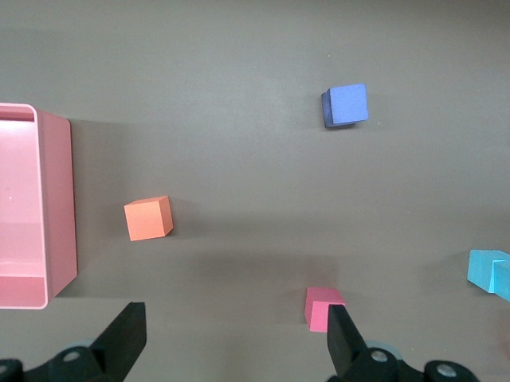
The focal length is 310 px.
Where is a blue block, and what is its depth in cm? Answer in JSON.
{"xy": [344, 103], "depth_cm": 50.0}
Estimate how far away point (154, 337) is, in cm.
61.3
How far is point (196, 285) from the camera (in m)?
0.600
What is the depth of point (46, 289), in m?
0.489
